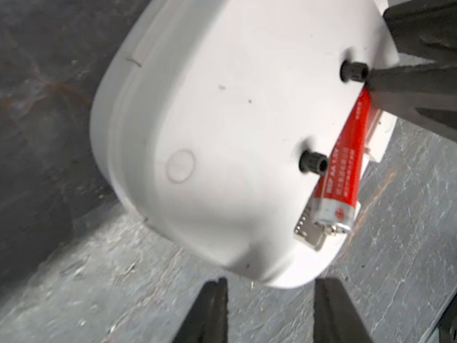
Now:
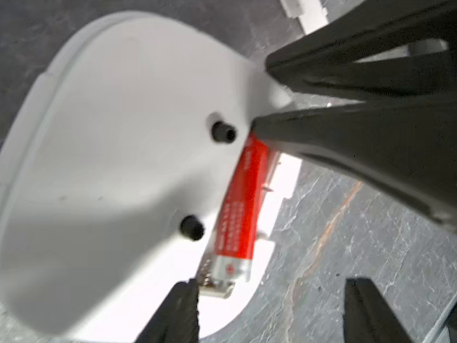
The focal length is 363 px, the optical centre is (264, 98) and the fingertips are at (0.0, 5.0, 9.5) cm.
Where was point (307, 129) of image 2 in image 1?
[455, 78]
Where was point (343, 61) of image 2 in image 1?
out of view
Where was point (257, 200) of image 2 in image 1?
[360, 153]
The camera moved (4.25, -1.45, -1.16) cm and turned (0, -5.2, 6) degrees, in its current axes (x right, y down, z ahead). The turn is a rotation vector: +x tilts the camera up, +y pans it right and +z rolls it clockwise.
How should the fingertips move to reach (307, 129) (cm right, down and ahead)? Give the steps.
Same point in image 1: (455, 78)
Lens distortion: small
Corrected for the turn = (455, 78) rotated by (0, 5.2, -6) degrees = (496, 54)
Parallax in x = 496 - 307 = 189 px
Pixels from centre = 496 - 264 = 232 px
Depth = (focal length * move right - pixels from centre * move ahead) / parallax = (363 * 4.25 - 232 * (-1.16)) / 189 = (1542.75 - (-269.12)) / 189 = 1811.87 / 189 = 9.6 cm
Right of the camera = (x - centre x) * depth / focal length = (307 - 264) * 9.6 / 363 = 1.1 cm
Down from the camera = (y - centre y) * depth / focal length = (129 - 98) * 9.6 / 363 = 0.8 cm
Offset = (right, down, depth) - fingertips = (1.1, 0.8, 9.6) - (0.0, 5.0, 9.5) = (1.1, -4.2, 0.1) cm
If I closed now, would that point be between the fingertips? no
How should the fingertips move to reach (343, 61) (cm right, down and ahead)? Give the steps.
Same point in image 1: out of view, so can't triangulate
Estimated depth ~ 11.1 cm
Right of the camera = (x - centre x) * depth / focal length = (343 - 264) * 11.1 / 363 = 2.4 cm
Down from the camera = (y - centre y) * depth / focal length = (61 - 98) * 11.1 / 363 = -1.1 cm
Offset = (right, down, depth) - fingertips = (2.4, -1.1, 11.1) - (0.0, 5.0, 9.5) = (2.4, -6.1, 1.6) cm
If I closed now, would that point be between the fingertips? no
